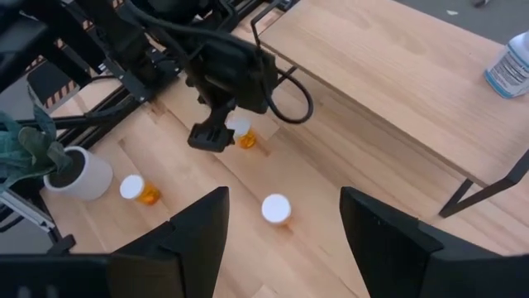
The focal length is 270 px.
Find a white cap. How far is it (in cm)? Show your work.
Pixel: (276, 209)
Opposite edges: (266, 198), (286, 219)
Size in pixels = √((286 − 266)² + (219 − 198)²) = 29 px
Real size ≈ 4.5 cm
Depth = focal length × real size / size in pixels = 270 × 4.5 / 29 = 41.9 cm
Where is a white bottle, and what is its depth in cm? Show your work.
Pixel: (507, 71)
Opposite edges: (507, 45), (507, 98)
Size in pixels = 98 − 45 = 53 px
Real size ≈ 6.5 cm
Depth = focal length × real size / size in pixels = 270 × 6.5 / 53 = 33.1 cm
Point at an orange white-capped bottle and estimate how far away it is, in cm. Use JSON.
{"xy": [241, 135], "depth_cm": 50.6}
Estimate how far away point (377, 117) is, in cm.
36.9
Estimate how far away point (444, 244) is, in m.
0.061
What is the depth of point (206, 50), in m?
0.288
